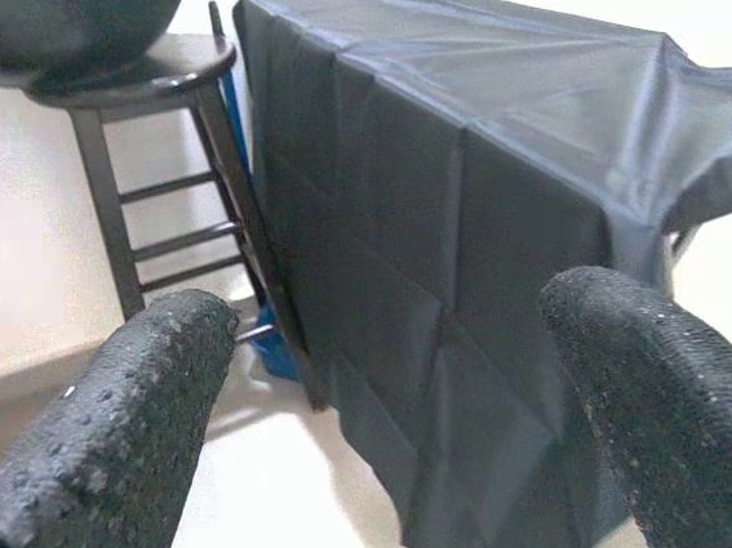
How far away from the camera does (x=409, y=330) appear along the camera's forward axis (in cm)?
48.7

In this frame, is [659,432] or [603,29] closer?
[659,432]

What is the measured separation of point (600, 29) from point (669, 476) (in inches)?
20.47

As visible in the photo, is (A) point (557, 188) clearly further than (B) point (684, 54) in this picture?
No

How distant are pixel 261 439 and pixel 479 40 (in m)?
0.724

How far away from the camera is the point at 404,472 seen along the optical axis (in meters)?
0.596

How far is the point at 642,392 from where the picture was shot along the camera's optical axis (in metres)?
0.074

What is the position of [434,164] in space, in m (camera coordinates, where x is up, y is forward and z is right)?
(0.079, 0.382, 0.050)

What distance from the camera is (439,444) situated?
490 mm

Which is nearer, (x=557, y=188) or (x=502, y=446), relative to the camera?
(x=557, y=188)

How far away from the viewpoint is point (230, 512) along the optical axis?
0.822 m

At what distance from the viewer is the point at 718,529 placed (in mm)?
62

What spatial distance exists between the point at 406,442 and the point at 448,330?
0.663 feet

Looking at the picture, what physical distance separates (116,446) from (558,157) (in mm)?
279

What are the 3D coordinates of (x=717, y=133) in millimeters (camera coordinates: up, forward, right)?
(78, 294, 196)

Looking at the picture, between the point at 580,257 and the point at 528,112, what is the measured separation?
120mm

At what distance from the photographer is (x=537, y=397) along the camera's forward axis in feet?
1.095

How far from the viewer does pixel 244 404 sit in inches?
38.67

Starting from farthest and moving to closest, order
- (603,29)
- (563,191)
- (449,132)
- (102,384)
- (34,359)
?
(34,359)
(603,29)
(449,132)
(563,191)
(102,384)

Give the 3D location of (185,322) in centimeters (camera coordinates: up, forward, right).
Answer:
(-0.8, 8.4, -2.9)

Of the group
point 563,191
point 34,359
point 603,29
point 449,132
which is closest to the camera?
point 563,191

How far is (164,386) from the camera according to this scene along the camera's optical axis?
0.235 ft

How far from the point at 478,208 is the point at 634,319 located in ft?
0.894
